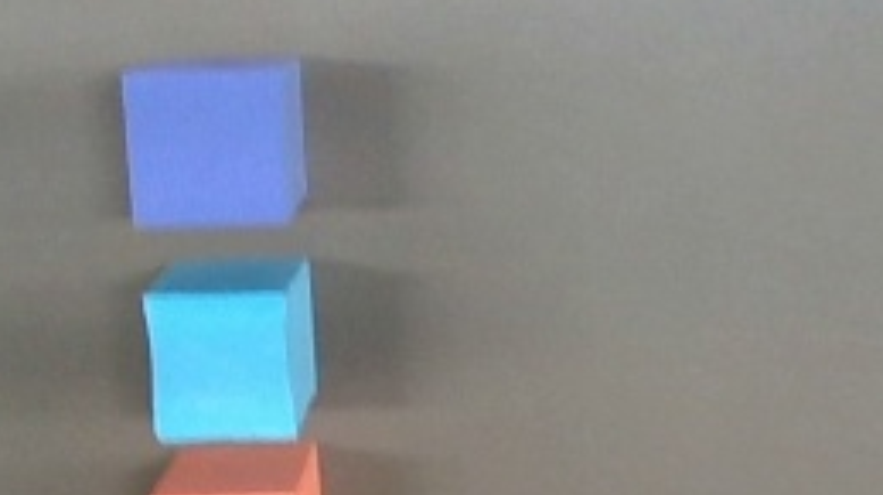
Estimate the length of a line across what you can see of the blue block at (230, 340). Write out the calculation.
Real size ≈ 7.9 cm
Endpoints: (226, 259), (236, 443)
Size in the image = √((236 − 226)² + (443 − 259)²) = 184 px
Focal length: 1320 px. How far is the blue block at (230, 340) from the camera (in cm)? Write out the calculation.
Depth = focal length × real size ÷ size in the image = 1320 × 7.9 ÷ 184 = 56.7 cm
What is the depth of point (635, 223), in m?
0.57
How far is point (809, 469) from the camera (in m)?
0.60
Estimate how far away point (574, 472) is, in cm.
60.3
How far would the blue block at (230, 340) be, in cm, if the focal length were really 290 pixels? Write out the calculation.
Depth = focal length × real size ÷ size in the image = 290 × 7.9 ÷ 184 = 12.5 cm
